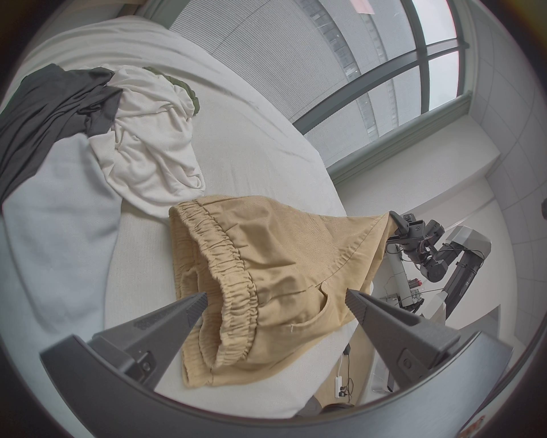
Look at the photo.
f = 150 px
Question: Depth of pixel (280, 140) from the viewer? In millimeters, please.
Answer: 593 millimeters

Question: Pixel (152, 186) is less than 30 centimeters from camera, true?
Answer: yes

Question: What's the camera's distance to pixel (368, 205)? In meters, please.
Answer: 1.810 meters

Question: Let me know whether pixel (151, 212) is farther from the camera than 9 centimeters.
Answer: yes

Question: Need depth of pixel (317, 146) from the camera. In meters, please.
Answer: 1.570 meters

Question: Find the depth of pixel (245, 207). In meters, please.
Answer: 0.152 meters

